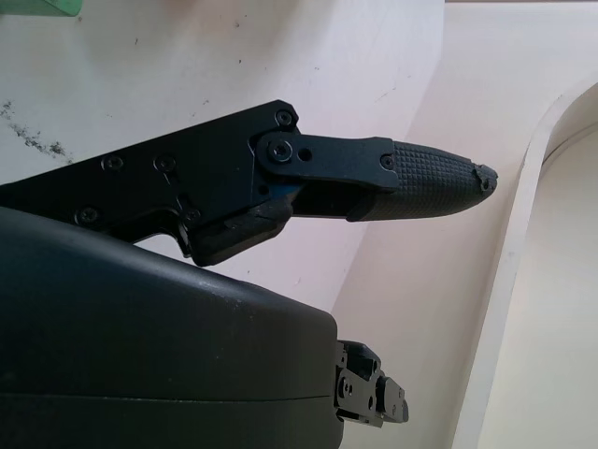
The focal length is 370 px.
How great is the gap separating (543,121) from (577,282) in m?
0.300

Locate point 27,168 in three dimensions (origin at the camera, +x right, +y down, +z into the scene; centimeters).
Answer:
(-13.7, -2.8, 17.8)

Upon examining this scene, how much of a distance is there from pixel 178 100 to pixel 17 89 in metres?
0.096

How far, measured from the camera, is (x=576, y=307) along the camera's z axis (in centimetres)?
65.2

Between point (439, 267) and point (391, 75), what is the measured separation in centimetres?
36.5

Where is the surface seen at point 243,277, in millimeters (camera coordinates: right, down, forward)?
(-66, 54, 382)

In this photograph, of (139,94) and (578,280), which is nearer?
(139,94)

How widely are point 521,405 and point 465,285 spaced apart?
215mm

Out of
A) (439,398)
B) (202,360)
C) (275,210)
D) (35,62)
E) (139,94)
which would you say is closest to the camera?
(202,360)

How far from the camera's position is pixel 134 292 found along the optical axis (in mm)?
56

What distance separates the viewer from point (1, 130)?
0.165m

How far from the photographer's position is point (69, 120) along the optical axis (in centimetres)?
18.9

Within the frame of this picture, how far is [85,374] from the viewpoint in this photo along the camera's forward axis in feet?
0.165

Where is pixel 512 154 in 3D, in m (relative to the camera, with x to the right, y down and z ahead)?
(0.439, -0.150, 0.779)

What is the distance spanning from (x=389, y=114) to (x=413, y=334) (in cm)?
40.5

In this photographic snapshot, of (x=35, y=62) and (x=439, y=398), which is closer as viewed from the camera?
(x=35, y=62)

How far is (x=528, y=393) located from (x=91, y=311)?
2.472 ft

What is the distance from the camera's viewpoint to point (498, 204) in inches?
28.92

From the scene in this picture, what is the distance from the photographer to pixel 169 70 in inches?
9.25

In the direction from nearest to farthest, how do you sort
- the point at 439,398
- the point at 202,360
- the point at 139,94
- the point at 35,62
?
the point at 202,360 → the point at 35,62 → the point at 139,94 → the point at 439,398

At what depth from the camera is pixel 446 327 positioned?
65.9cm

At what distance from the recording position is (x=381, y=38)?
1.797 ft

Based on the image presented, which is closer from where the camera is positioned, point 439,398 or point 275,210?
point 275,210
